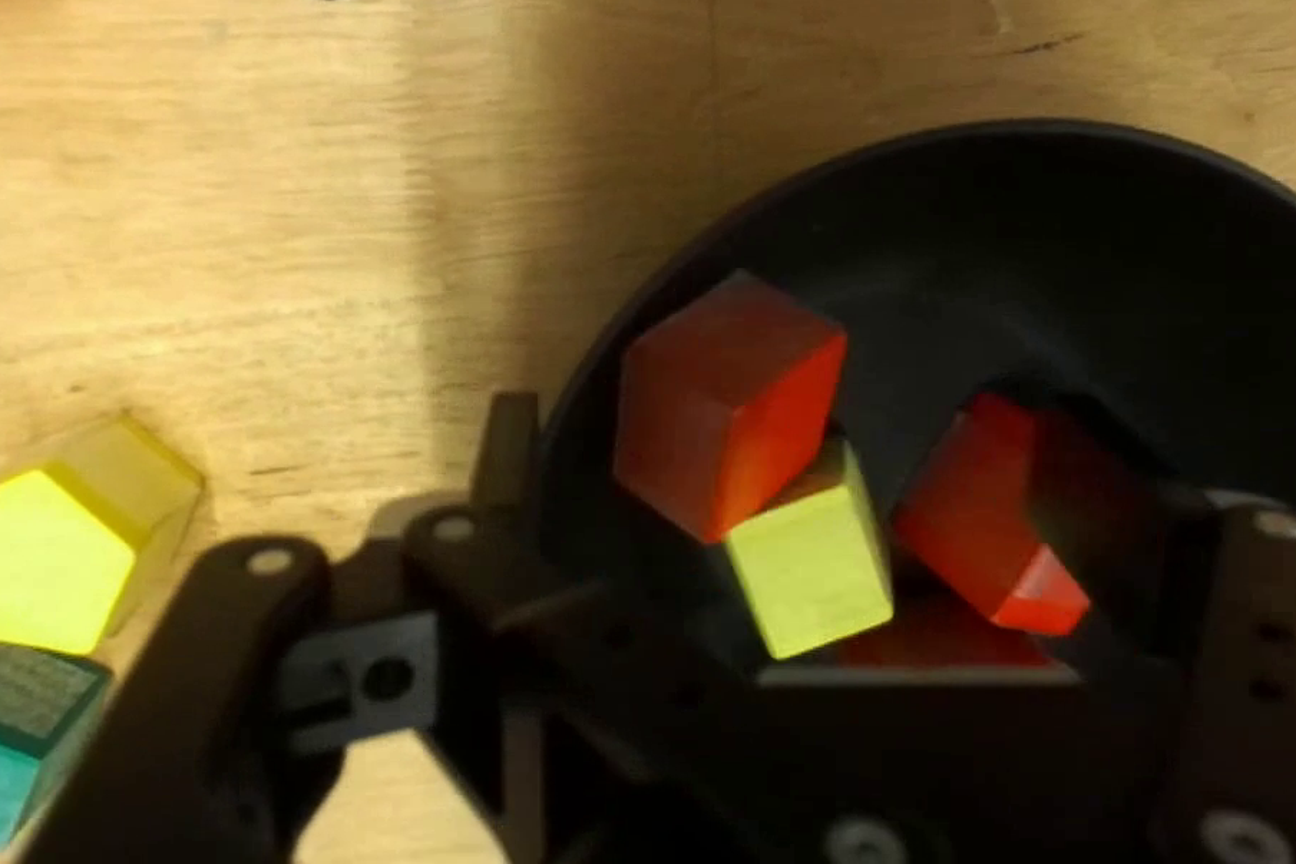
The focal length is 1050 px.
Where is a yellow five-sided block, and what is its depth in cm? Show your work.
Location: (62, 539)
Edges: (27, 461), (122, 621)
Size in pixels = sqrt((122 - 27)**2 + (621 - 461)**2) = 186 px
Physical size ~ 3.8 cm
Distance = focal length * physical size / size in pixels = 1050 * 3.8 / 186 = 21.5 cm
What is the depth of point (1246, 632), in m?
0.09
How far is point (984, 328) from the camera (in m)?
0.24
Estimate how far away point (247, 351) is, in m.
0.24
